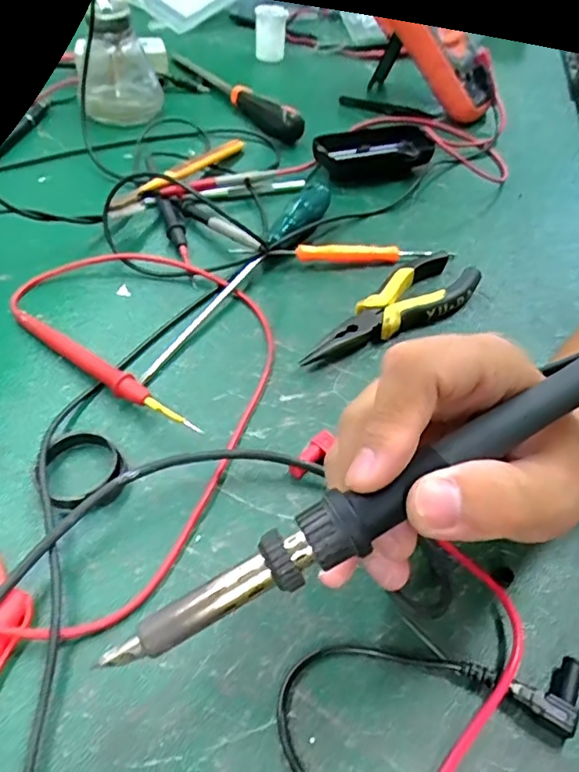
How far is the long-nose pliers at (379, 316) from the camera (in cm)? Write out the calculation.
Edges: (301, 359), (472, 295)
True size across the line of sight ≈ 12.3 cm
Size in the image = √((472 − 301)² + (359 − 295)²) = 183 px
Focal length ≈ 560 px
Distance from the camera = focal length × true size ÷ size in the image = 560 × 12.3 ÷ 183 = 37.6 cm
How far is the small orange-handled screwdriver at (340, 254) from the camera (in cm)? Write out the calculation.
Edges: (268, 254), (432, 254)
True size across the line of sight ≈ 12.3 cm
Size in the image = 432 − 268 = 164 px
Distance from the camera = focal length × true size ÷ size in the image = 560 × 12.3 ÷ 164 = 42.0 cm
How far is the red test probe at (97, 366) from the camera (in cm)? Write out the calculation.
Edges: (18, 322), (202, 433)
True size across the line of sight ≈ 12.6 cm
Size in the image = √((202 − 18)² + (433 − 322)²) = 215 px
Distance from the camera = focal length × true size ÷ size in the image = 560 × 12.6 ÷ 215 = 32.8 cm
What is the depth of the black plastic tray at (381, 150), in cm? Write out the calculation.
Edges: (317, 162), (434, 143)
True size across the line of sight ≈ 10.9 cm
Size in the image = √((434 − 317)² + (162 − 143)²) = 119 px
Distance from the camera = focal length × true size ÷ size in the image = 560 × 10.9 ÷ 119 = 51.3 cm
